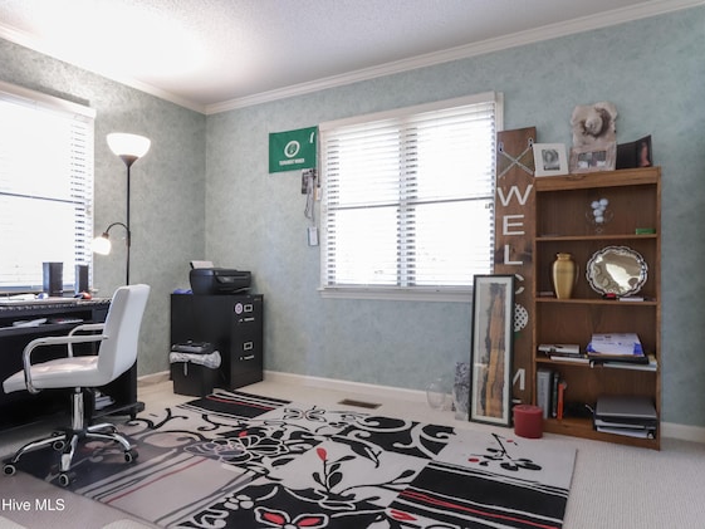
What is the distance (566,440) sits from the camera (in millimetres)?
2805

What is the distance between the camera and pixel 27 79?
3347mm

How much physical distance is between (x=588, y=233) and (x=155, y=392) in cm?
361

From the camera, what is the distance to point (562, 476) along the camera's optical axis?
7.54 ft

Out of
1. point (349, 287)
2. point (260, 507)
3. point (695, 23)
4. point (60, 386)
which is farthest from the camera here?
point (349, 287)

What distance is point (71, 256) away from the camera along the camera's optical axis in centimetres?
364

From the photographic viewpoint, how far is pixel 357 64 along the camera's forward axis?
3.81 m

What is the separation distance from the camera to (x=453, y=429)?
3.02 meters

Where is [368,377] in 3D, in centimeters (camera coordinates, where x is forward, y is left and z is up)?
(390, -14, -95)

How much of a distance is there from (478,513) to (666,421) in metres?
1.71

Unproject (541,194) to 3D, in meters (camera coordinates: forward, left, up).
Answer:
(3.16, -1.29, 0.48)

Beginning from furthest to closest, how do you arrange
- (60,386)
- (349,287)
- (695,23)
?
(349,287) → (695,23) → (60,386)

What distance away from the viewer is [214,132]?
479 cm

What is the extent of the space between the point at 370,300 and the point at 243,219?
5.23ft

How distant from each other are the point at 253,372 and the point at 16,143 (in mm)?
2550

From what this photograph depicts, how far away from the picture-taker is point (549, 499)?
2076 mm

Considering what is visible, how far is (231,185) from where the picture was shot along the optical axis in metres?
4.67

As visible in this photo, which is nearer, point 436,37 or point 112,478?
point 112,478

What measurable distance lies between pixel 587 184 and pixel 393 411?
203 centimetres

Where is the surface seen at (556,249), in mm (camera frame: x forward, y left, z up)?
(3174, -1402, 104)

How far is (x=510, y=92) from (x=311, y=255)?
6.89ft

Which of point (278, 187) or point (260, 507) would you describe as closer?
point (260, 507)
